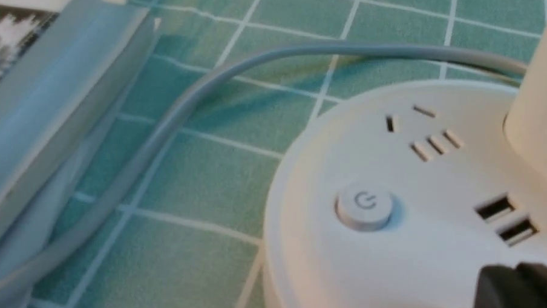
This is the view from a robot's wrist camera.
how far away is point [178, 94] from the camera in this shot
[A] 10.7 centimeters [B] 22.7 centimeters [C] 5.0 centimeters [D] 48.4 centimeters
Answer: [B] 22.7 centimeters
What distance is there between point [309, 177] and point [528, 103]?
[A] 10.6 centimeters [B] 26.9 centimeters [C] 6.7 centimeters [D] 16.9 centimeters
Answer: [C] 6.7 centimeters
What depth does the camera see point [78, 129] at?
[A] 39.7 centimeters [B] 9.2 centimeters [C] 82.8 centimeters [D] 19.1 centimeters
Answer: [D] 19.1 centimeters
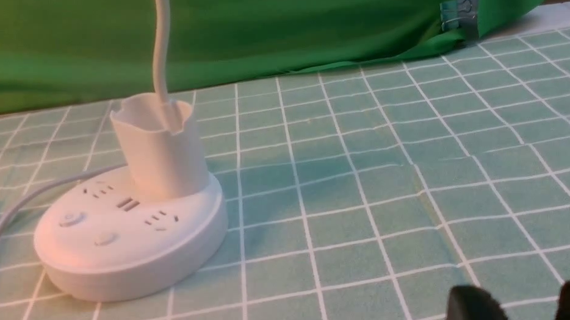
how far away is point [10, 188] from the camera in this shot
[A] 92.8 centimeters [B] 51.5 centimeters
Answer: [B] 51.5 centimeters
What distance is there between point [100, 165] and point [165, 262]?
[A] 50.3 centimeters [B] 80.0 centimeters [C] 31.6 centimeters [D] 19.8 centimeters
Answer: [D] 19.8 centimeters
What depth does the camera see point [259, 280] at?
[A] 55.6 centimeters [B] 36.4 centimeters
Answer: [B] 36.4 centimeters
